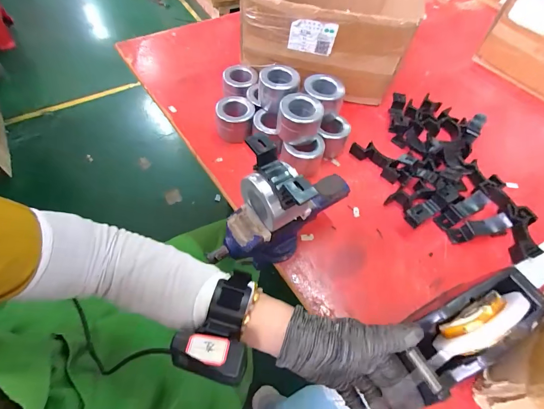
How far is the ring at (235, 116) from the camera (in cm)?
56.3
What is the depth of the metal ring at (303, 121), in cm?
50.3
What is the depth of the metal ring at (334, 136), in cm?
56.4
